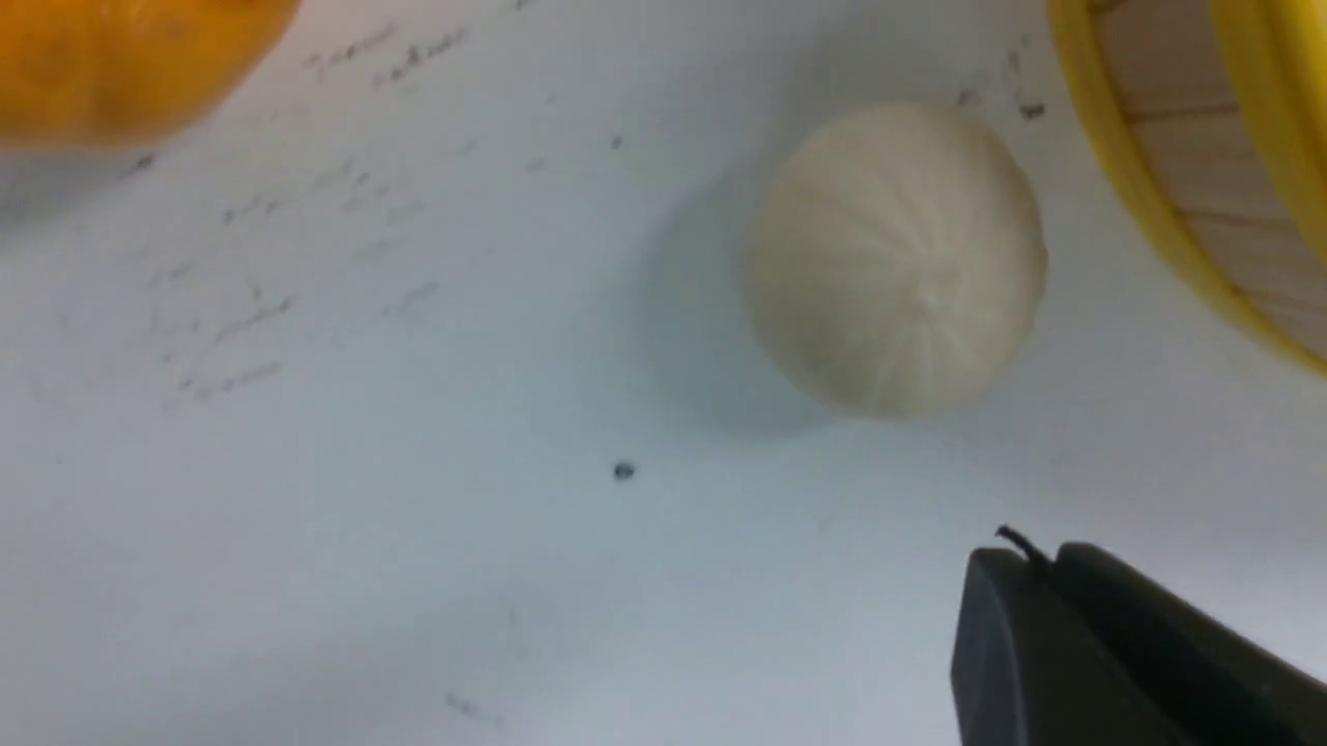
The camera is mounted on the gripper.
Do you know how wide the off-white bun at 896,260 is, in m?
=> 0.050 m
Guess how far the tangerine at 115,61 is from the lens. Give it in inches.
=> 5.0 in
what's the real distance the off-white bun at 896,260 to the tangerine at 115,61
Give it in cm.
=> 11.5 cm
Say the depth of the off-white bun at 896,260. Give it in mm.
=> 147 mm
